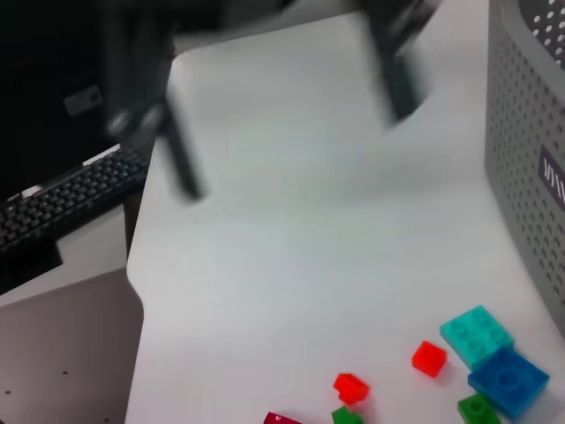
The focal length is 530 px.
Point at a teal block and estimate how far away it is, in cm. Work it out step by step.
Position in the image: (477, 330)
Endpoints: (454, 350), (499, 323)
Apparent size = √((499 − 454)² + (350 − 323)²) = 52 px
Real size ≈ 3.2 cm
Distance = focal length × real size ÷ apparent size = 530 × 3.2 ÷ 52 = 32.6 cm
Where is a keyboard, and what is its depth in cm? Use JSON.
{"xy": [71, 202], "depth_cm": 86.6}
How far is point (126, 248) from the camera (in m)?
0.774
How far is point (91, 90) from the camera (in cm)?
74.9
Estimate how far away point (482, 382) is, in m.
0.305
